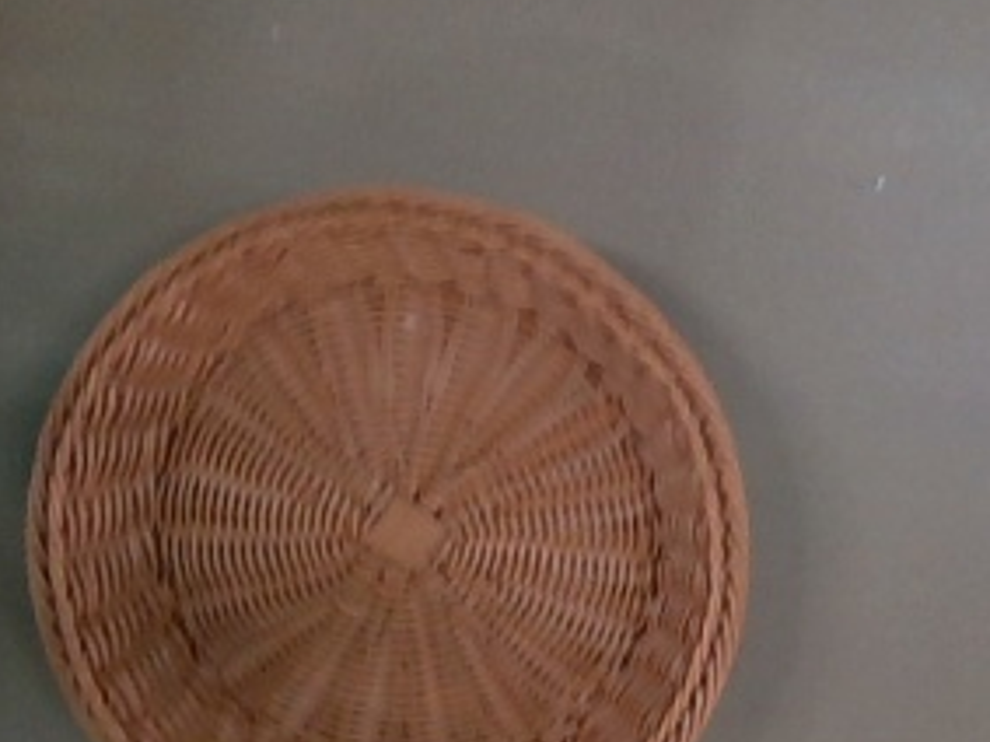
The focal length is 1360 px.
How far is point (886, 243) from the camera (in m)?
0.59
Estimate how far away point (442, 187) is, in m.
0.58
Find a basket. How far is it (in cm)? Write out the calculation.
Location: (390, 533)
Opposite edges: (29, 544), (746, 544)
Size in the image = 746 − 29 = 717 px
True size ≈ 29.0 cm
Depth = focal length × true size ÷ size in the image = 1360 × 29.0 ÷ 717 = 55.0 cm
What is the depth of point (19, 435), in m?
0.59
